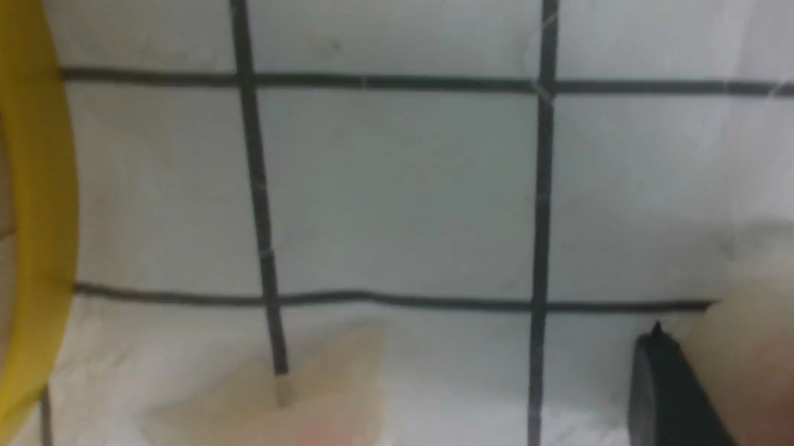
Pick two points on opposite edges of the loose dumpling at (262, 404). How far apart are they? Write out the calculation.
Real span ~ 4.2 cm
Opposite edges: (171, 404), (385, 404)
Apparent span = 385 - 171 = 214 px
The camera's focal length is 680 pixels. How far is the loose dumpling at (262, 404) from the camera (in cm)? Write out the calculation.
Depth = focal length * real span / apparent span = 680 * 4.2 / 214 = 13.3 cm
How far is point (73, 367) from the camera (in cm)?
13.2
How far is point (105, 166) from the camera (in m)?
0.12
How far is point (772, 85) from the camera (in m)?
0.11
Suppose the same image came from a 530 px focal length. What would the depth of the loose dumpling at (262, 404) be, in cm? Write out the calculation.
Depth = focal length * real span / apparent span = 530 * 4.2 / 214 = 10.4 cm
